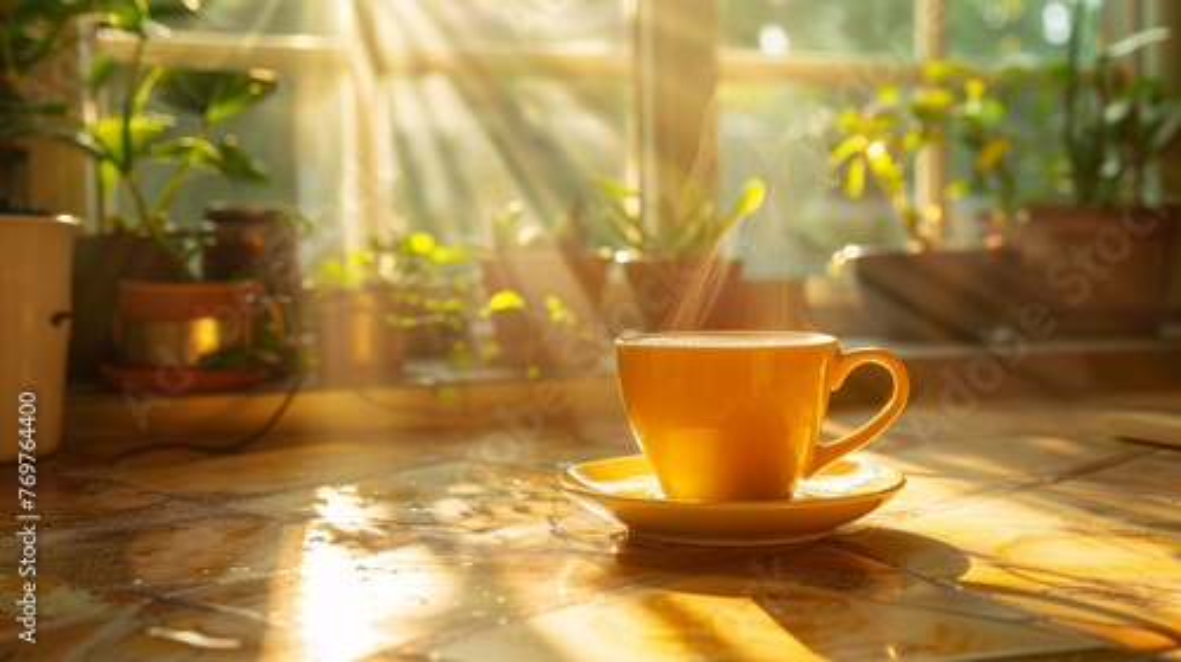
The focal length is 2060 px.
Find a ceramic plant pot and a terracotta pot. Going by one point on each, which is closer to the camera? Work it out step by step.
Ceramic plant pot: at (185, 336), depth ≈ 137.5 cm
Terracotta pot: at (938, 291), depth ≈ 169.6 cm
Compare the depths: 137.5 < 169.6
Closer to the camera: ceramic plant pot
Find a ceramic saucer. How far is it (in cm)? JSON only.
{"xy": [728, 518], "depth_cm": 94.0}
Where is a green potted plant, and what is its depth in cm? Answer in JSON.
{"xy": [929, 251], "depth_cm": 169.0}
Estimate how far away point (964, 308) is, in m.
1.697
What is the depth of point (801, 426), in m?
0.978
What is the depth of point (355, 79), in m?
1.741
